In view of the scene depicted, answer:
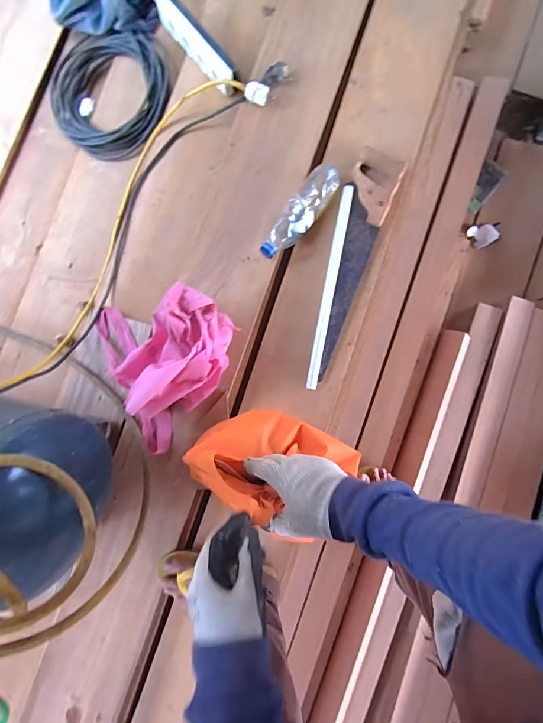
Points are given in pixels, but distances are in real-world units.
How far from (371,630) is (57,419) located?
988mm

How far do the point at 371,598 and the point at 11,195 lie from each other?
140.4 cm

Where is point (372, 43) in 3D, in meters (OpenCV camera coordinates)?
(0.226, -0.710, 0.844)

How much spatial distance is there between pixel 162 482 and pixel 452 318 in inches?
35.34

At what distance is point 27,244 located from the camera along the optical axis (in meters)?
0.94

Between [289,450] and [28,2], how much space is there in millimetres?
1288

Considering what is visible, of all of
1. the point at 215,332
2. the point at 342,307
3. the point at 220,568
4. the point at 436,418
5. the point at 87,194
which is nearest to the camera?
the point at 220,568

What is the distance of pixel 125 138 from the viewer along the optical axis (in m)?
0.90

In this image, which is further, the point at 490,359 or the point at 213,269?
the point at 490,359

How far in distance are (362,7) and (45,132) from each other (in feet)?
2.64

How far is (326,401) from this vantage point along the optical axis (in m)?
0.78

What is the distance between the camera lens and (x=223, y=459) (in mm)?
526

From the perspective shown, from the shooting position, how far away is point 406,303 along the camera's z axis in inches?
40.74

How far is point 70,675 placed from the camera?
789 millimetres

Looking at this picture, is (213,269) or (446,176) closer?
(213,269)

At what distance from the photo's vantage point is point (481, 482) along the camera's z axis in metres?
1.02

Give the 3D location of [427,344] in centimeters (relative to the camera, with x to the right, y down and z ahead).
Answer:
(43.7, -4.9, 105.7)

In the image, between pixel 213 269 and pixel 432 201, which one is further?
pixel 432 201

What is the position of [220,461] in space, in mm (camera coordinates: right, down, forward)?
(-70, 137, 521)

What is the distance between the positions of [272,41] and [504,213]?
0.79 meters

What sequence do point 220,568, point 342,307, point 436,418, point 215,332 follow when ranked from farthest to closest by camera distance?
point 436,418 → point 342,307 → point 215,332 → point 220,568

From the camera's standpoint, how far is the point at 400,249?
1038 mm

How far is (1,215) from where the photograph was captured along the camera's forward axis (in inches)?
36.82
